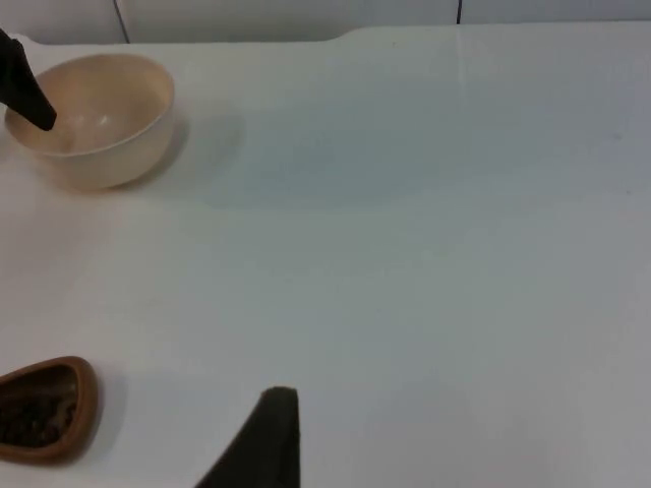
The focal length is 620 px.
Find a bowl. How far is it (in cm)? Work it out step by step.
Position in the image: (93, 116)
Edge pixels: (51, 68), (155, 165)
Size in pixels = √((155 − 51)² + (165 − 68)²) = 142 px
Real size ≈ 13.8 cm
Depth = focal length × real size ÷ size in pixels = 620 × 13.8 ÷ 142 = 60.3 cm
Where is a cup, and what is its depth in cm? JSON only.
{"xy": [36, 408], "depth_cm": 43.3}
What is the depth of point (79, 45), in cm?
75.0
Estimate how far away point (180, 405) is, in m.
0.433
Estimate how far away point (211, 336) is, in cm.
46.8
